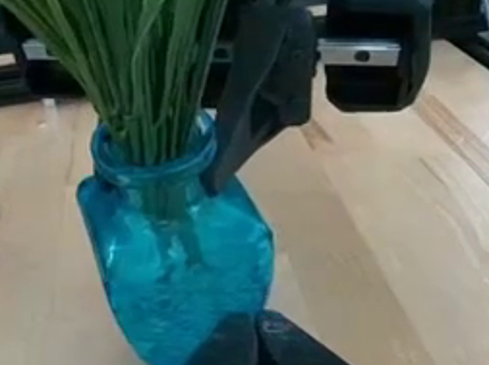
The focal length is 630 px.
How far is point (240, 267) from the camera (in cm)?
23.7
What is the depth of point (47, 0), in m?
0.178
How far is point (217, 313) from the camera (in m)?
0.243
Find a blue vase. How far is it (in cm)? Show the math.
Location: (180, 238)
Edges: (102, 270), (246, 192)
Size in pixels = √((246 − 102)² + (270 − 192)²) = 164 px
Physical size ≈ 6.3 cm
Distance = focal length × physical size ÷ size in pixels = 630 × 6.3 ÷ 164 = 24.2 cm
